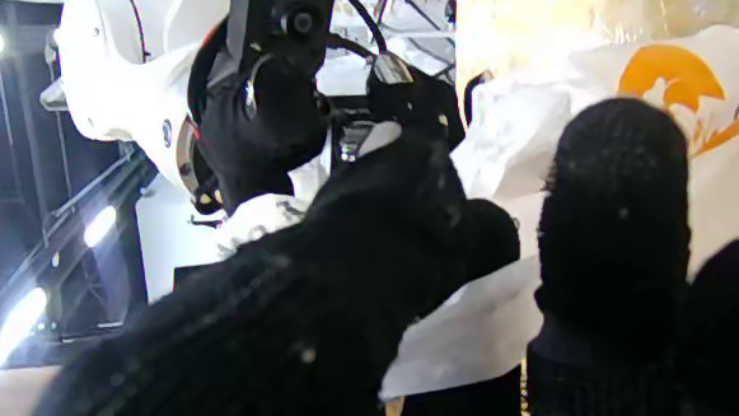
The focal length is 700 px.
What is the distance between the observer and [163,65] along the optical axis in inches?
13.32

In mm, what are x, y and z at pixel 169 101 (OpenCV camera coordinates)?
(-88, -47, 326)

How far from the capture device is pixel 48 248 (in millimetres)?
4940

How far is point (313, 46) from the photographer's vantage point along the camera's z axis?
31.2 cm

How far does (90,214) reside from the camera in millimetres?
5023

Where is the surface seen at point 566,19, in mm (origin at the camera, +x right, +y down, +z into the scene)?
(155, -145, 551)

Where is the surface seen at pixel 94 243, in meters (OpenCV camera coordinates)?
(-1.881, 0.261, 4.948)

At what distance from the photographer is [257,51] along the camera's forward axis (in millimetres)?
301

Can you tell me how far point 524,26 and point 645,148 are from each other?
0.566 m

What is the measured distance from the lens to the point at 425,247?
92mm

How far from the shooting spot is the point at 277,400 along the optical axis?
6.9 cm

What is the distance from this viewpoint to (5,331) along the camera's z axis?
4.582 metres

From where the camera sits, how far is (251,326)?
7.1 cm
